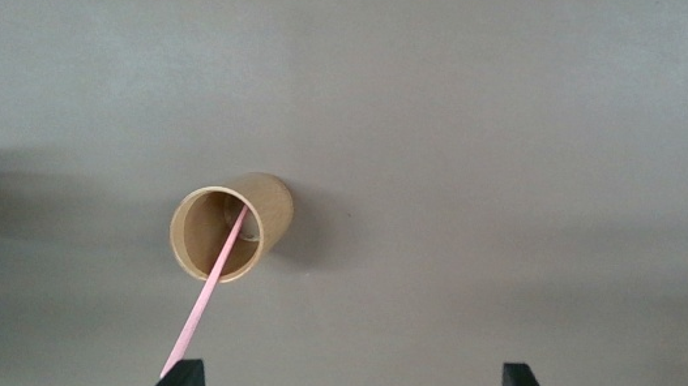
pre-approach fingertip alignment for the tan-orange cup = 16 centimeters to the left, 0 centimeters up
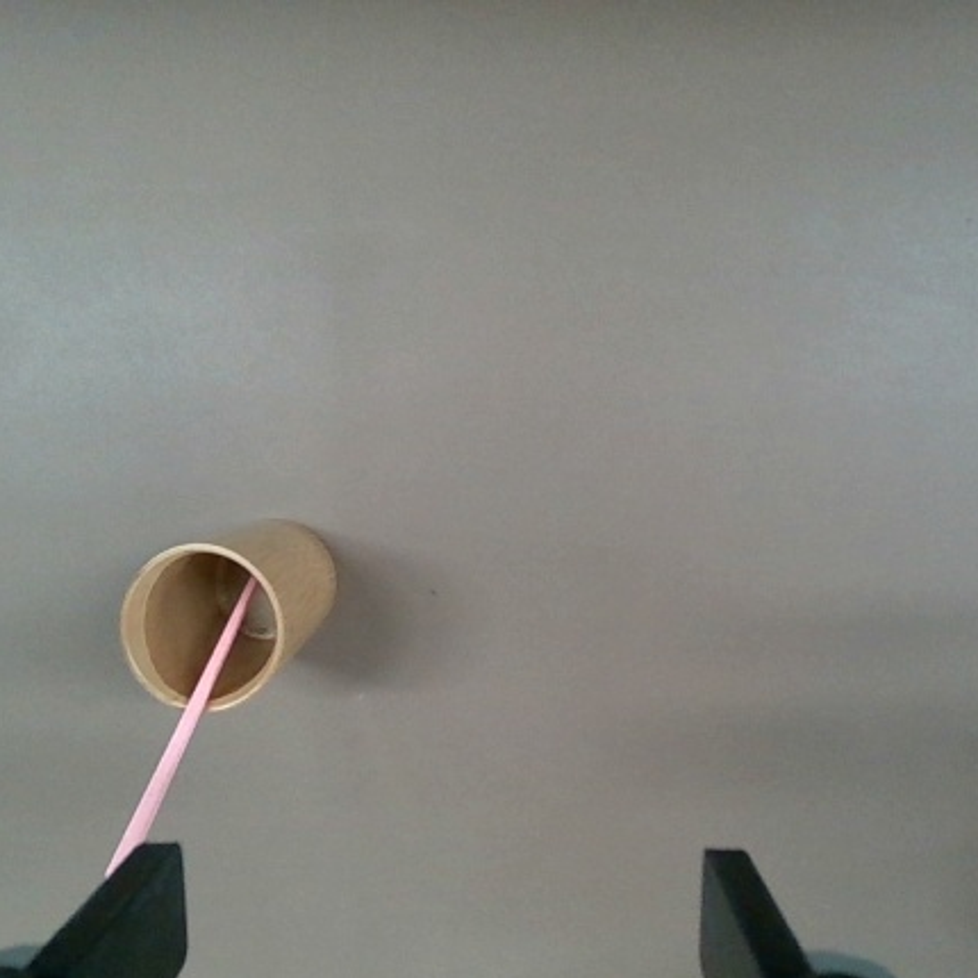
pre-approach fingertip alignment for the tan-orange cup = 16 centimeters to the left, 0 centimeters up
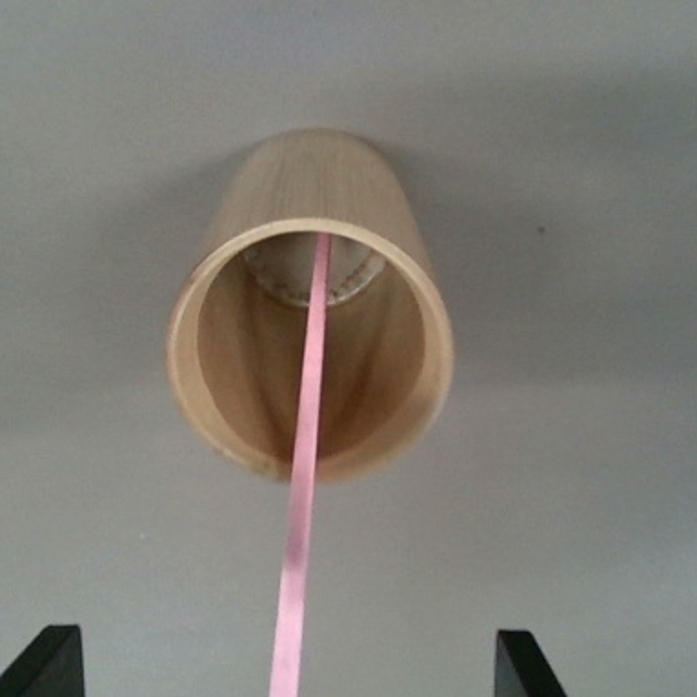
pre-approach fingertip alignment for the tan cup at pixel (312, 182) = 0 centimeters to the right, 11 centimeters up
